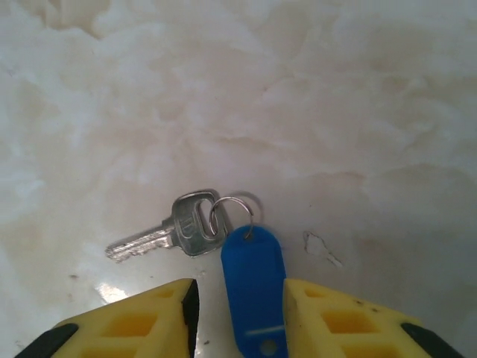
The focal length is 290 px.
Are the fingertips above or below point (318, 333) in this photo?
above

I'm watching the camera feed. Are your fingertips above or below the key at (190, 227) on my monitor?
below

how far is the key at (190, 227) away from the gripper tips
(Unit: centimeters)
3.5

